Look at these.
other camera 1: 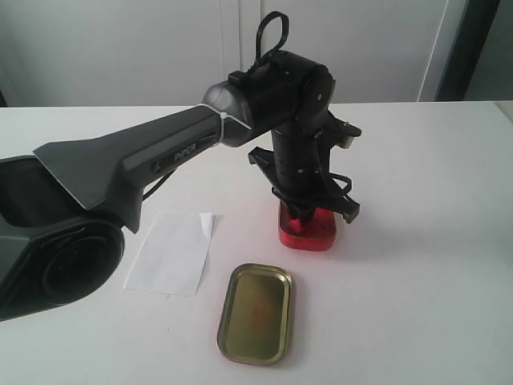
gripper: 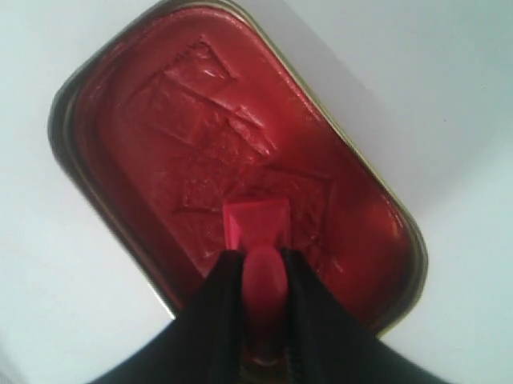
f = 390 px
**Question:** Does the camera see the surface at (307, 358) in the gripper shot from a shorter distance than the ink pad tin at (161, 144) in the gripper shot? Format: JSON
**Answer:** {"result": true}

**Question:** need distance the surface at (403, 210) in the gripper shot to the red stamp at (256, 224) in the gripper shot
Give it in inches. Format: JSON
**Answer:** {"result_in": 3.1}

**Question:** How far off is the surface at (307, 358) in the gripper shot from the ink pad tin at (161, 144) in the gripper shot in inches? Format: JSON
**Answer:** {"result_in": 4.4}

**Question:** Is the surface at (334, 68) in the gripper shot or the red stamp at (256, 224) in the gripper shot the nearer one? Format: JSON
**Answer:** {"result": "red stamp at (256, 224) in the gripper shot"}

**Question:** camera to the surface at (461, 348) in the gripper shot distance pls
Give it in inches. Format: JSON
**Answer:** {"result_in": 7.1}

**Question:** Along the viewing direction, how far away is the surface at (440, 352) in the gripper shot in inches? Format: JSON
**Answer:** {"result_in": 7.1}

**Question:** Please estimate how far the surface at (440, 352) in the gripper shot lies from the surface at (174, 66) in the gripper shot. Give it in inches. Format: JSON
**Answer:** {"result_in": 6.7}

